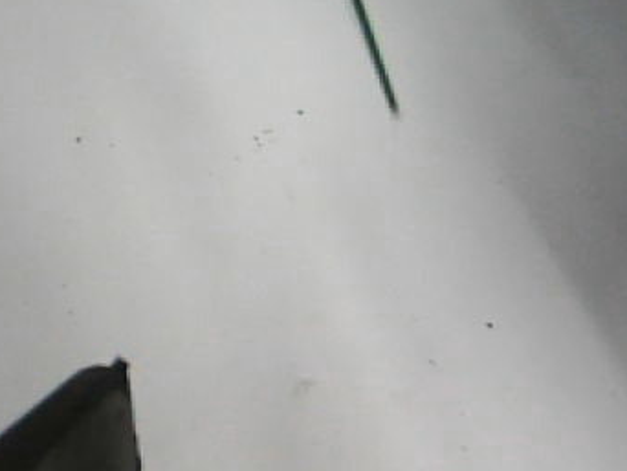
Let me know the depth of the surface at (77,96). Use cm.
31.4 cm, roughly.
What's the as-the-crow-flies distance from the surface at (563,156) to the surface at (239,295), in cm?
Just about 10.8 cm.
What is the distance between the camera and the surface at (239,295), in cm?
Estimated at 27.6 cm.
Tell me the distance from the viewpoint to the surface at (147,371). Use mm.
It's about 273 mm away.
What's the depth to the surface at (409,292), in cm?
Around 26.6 cm.
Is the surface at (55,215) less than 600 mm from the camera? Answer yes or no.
yes
